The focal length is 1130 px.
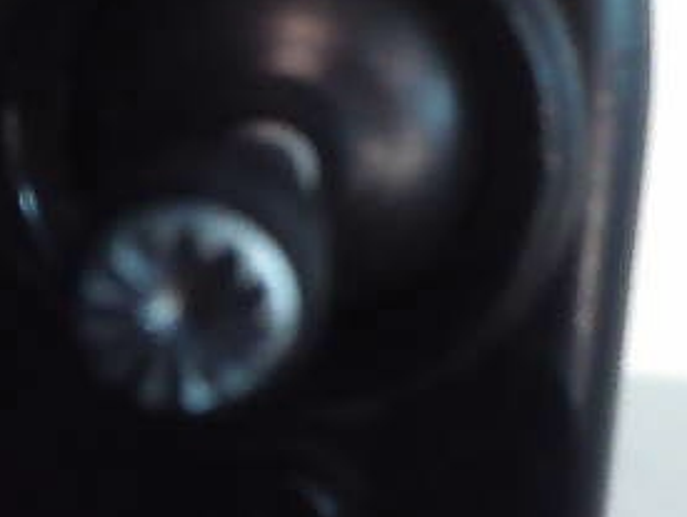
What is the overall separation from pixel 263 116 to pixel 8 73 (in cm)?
1.3

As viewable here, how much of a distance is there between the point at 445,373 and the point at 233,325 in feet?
0.044

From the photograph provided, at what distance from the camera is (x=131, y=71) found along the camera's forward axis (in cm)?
5.9

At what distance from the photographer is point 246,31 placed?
0.056m

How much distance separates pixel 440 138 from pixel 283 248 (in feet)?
0.033

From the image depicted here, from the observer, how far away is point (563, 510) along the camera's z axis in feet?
0.214

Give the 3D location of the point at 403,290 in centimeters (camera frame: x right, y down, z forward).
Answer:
(0.3, 0.2, 6.1)

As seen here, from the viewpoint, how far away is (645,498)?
4.39 inches

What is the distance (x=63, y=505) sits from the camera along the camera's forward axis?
67 millimetres

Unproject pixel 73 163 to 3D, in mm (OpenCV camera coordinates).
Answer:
(-14, -5, 61)

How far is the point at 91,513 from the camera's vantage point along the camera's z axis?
2.63 inches

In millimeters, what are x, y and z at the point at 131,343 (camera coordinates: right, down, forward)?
(-10, 4, 56)

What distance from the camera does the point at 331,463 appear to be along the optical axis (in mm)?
64

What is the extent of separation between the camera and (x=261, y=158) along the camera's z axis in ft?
0.182

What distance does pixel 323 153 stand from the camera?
0.187ft
